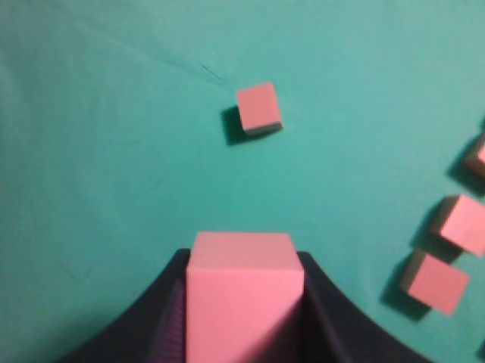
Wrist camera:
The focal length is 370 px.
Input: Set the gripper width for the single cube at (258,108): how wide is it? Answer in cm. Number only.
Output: 3.0
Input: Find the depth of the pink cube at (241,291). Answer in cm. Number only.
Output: 9.7
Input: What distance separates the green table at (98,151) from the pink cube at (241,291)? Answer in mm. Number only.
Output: 275
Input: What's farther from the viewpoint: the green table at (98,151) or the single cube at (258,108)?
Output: green table
